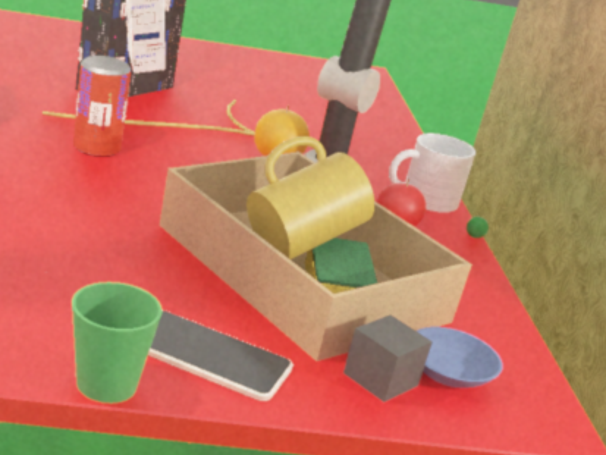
Taking depth into account, the mug at x=310, y=200 and pixel x=135, y=78 are 22.7 in apart.
How much farther the bowl at x=460, y=358 is than the cup at x=107, y=348 from the camera: 8.7 in.
Ranking pixel x=446, y=238 and pixel x=278, y=308 by depth, the farther comes out as pixel x=446, y=238.
The cup at x=107, y=348 and the bowl at x=460, y=358 are 15.6 in apart.
The camera's distance to the mug at x=310, y=200 comes out to 41.6 in.
